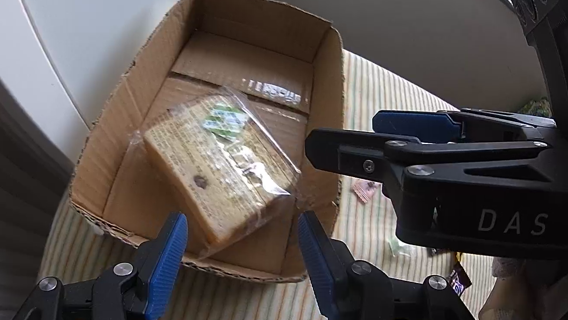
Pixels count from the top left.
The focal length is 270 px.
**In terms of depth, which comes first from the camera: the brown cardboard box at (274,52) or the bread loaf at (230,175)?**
Going with the bread loaf.

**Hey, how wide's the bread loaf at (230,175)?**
My estimate is 7.8 centimeters.

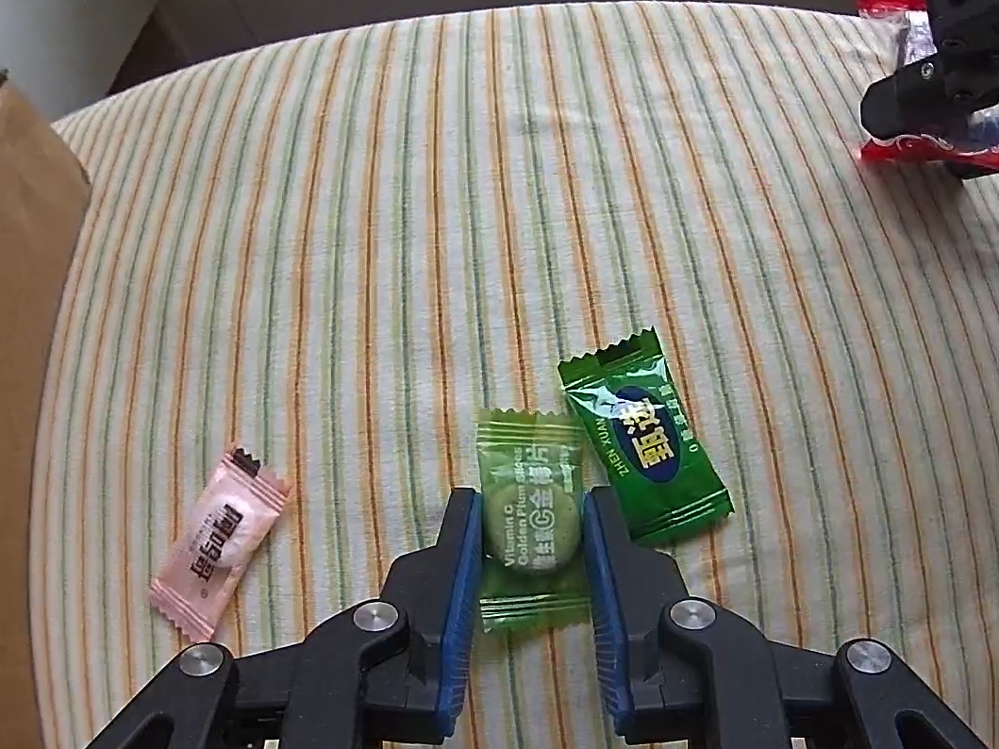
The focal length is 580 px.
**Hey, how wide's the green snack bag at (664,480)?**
My estimate is 2.1 centimeters.

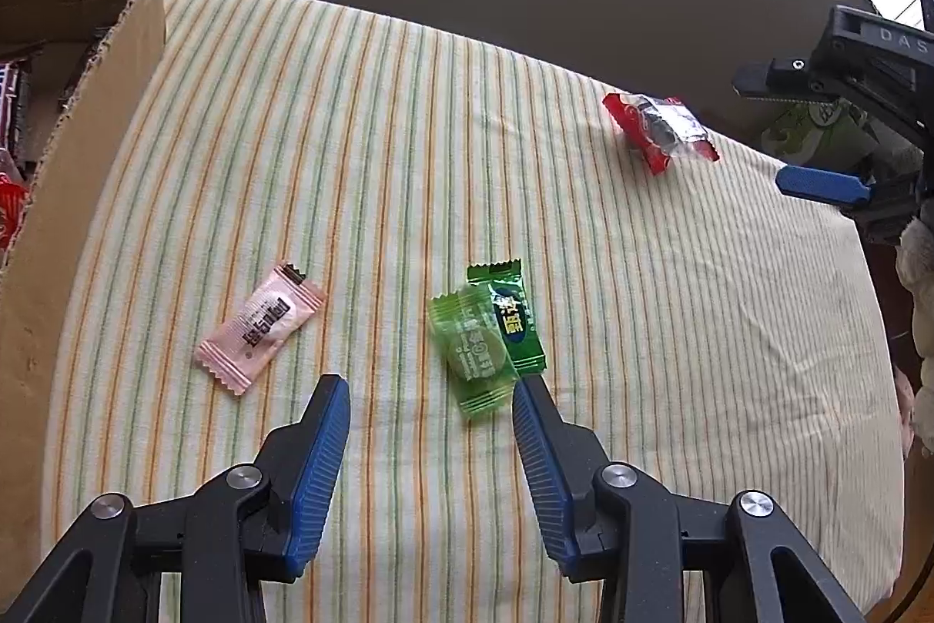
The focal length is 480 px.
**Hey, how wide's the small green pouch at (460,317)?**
My estimate is 2.2 centimeters.

